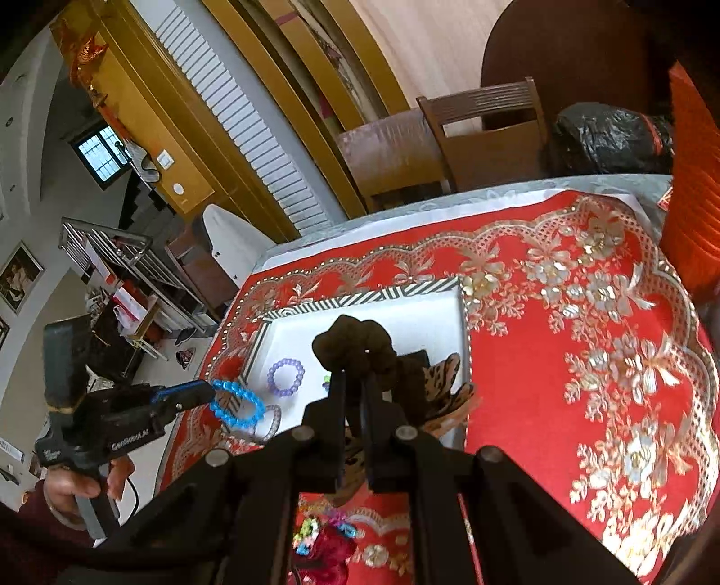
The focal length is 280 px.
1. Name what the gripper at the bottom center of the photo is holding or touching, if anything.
Apparently a dark brown fabric hair accessory.
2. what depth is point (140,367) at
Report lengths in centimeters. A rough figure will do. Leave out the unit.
267
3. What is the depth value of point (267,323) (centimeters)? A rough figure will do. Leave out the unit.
47
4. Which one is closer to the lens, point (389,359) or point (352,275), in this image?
point (389,359)
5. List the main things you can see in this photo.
A patterned tablecloth on a table, a tray with beaded bracelets and hair accessories, wooden chairs, a black plastic bag, a staircase railing and two grippers are in view.
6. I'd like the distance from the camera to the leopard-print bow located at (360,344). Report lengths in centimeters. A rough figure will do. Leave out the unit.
15
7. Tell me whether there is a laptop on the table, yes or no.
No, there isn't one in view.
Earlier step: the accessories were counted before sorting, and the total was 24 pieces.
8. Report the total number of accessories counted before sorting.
The total counted before sorting was 24 pieces.
